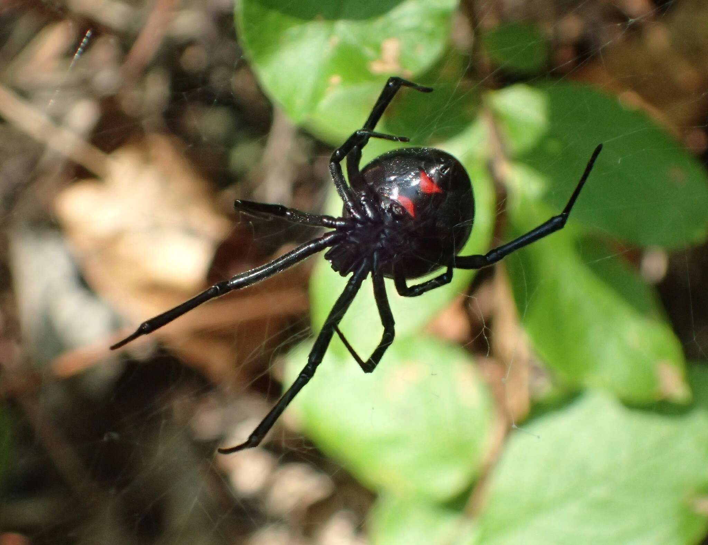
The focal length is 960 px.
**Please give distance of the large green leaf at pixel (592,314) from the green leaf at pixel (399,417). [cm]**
About 1.8 cm.

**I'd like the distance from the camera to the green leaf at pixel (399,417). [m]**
Its depth is about 0.078 m.

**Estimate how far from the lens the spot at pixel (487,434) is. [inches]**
It's about 3.1 in away.

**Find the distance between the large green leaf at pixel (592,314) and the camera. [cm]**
Roughly 7.3 cm.

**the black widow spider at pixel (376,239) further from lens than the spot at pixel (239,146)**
No

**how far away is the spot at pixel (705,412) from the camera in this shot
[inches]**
It's roughly 3.0 in from the lens.

